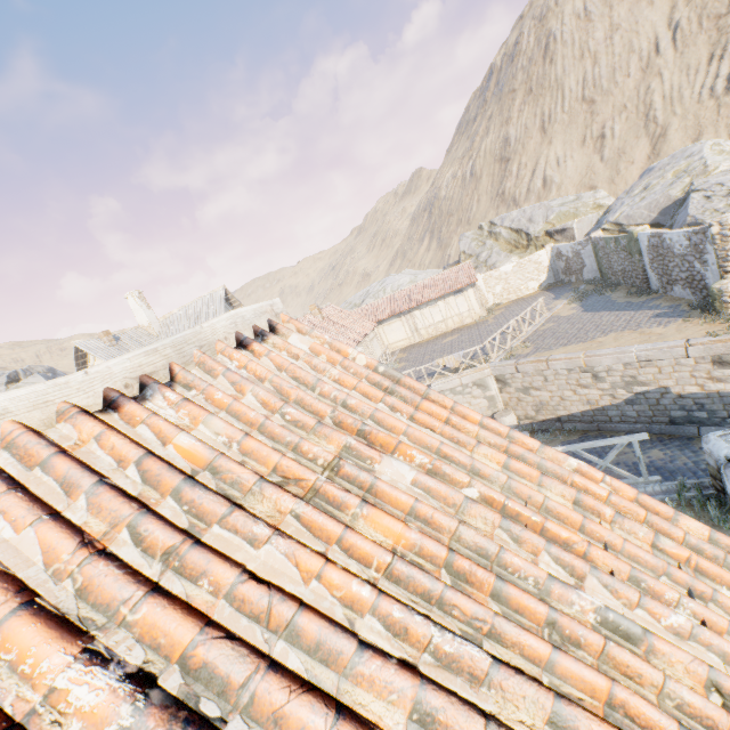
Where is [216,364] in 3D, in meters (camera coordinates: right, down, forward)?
(-0.89, 0.00, 2.18)

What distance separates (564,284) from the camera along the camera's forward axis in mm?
28688

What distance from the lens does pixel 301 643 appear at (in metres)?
1.14

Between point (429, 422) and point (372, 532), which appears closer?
point (372, 532)

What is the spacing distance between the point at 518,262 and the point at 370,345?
15151mm

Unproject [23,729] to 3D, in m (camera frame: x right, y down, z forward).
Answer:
(-0.79, 0.84, 0.84)

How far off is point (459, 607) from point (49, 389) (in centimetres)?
192

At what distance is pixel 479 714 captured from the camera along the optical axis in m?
1.10

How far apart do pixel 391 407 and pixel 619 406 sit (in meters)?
15.4

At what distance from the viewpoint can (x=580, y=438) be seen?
15.2 meters

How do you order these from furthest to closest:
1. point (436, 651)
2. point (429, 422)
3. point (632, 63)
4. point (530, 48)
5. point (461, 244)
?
point (530, 48)
point (632, 63)
point (461, 244)
point (429, 422)
point (436, 651)

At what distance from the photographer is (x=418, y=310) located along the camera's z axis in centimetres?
3047

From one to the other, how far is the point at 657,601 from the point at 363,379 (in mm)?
1933

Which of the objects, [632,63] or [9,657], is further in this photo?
[632,63]

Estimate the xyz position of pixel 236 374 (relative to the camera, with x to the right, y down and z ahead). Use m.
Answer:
(-0.76, 0.06, 2.15)

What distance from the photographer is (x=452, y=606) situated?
138cm

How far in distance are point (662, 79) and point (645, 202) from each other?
3690cm

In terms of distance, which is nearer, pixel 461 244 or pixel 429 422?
pixel 429 422

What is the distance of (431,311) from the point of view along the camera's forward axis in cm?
3023

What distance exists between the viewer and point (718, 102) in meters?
36.2

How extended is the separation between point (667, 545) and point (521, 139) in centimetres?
7197

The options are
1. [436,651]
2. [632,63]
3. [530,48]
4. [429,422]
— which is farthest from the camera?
[530,48]

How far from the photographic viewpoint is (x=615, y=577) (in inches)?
67.7
